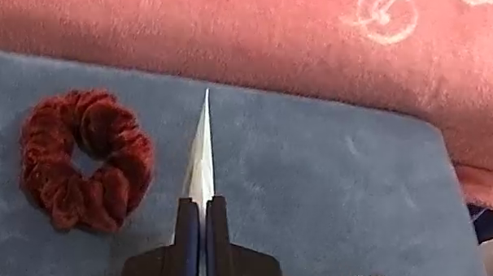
### Scanning sideways across the image, starting from which edge, left or right, would the dark red scrunchie turn up later?
A. left B. right
B

### With 12 o'clock as straight ahead, which is closer to the direction of the dark red scrunchie for a viewer in front of the camera looking back at it: 3 o'clock or 9 o'clock?
A. 3 o'clock B. 9 o'clock
A

